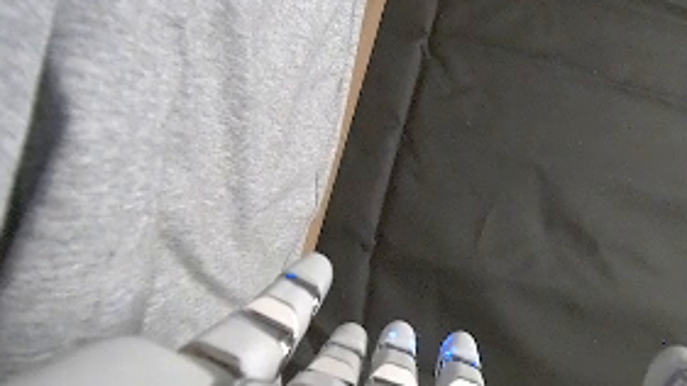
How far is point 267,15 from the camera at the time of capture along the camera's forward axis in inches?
9.51

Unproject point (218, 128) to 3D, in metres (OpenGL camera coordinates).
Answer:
(-0.043, 0.020, -0.219)

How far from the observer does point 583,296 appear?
1.495 feet

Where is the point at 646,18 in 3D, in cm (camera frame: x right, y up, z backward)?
(29.6, 15.7, -50.8)

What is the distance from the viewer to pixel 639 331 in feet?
1.450

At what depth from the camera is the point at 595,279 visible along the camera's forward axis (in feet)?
1.501

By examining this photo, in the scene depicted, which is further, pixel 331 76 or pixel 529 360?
pixel 529 360

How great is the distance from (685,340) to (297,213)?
36.4 cm

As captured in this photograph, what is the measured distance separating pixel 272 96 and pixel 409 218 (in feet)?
0.824

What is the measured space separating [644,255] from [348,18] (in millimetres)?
322

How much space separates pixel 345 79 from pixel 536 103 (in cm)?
20.5

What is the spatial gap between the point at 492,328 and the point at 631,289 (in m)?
0.134

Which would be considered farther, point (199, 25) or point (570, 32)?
point (570, 32)

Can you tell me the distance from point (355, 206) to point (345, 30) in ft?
0.558

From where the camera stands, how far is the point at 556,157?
0.488 meters

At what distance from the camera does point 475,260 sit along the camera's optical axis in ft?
1.565

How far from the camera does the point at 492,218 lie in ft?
1.586

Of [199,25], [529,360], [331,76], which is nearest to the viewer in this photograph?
[199,25]

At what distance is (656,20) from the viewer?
1.661 ft

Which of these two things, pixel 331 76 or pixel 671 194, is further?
pixel 671 194

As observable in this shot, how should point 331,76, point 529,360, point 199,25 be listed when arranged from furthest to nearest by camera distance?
point 529,360 → point 331,76 → point 199,25

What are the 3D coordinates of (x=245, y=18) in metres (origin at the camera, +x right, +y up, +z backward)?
(-0.033, 0.058, -0.222)

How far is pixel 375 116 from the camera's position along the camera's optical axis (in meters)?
0.520
